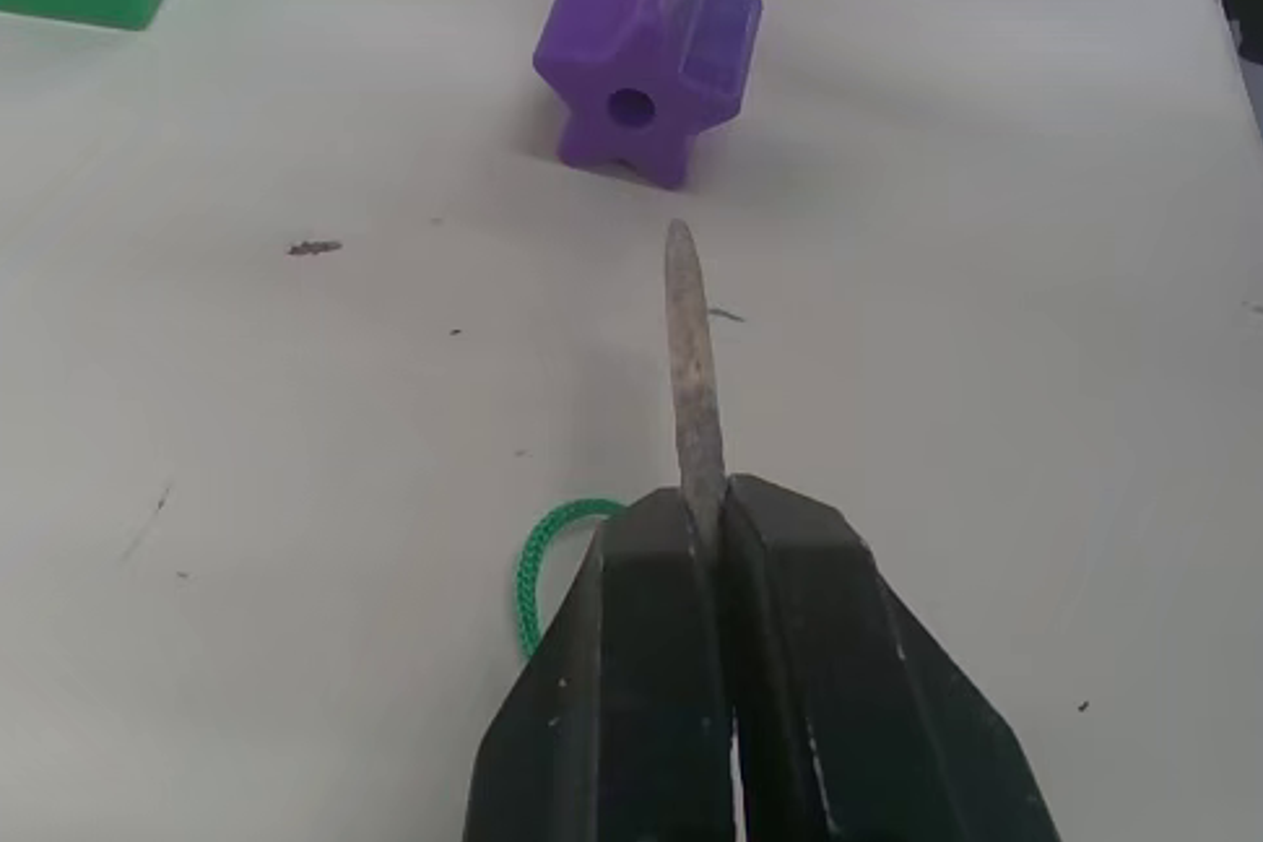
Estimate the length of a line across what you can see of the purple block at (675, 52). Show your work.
Real span ≈ 3.1 cm
Edges: (546, 22), (749, 69)
Apparent span = √((749 − 546)² + (69 − 22)²) = 208 px
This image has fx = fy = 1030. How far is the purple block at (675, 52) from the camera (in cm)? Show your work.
Distance = focal length × real span ÷ apparent span = 1030 × 3.1 ÷ 208 = 15.4 cm
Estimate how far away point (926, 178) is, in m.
0.177
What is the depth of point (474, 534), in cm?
12.8
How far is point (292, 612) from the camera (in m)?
0.119
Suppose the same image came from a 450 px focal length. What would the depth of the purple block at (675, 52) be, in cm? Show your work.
Distance = focal length × real span ÷ apparent span = 450 × 3.1 ÷ 208 = 6.7 cm
